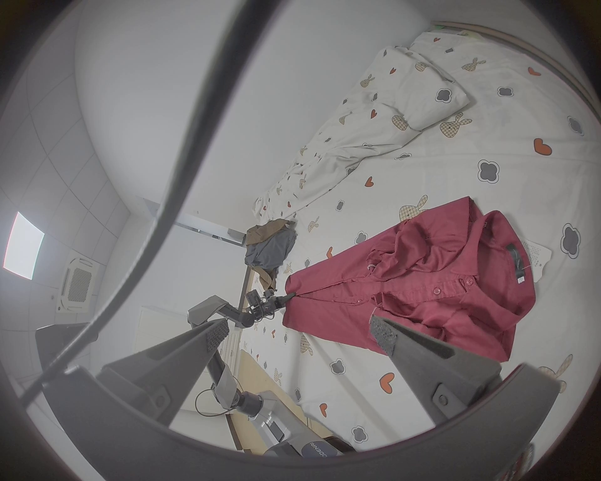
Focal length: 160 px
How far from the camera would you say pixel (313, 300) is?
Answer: 51.1 centimetres.
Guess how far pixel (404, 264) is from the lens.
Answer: 26.8 centimetres.
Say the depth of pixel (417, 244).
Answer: 25.4 centimetres.
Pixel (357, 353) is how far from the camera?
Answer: 32.2 centimetres.
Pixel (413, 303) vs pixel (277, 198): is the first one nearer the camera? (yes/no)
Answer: Yes.
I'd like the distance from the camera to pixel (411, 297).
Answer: 26.4 centimetres.
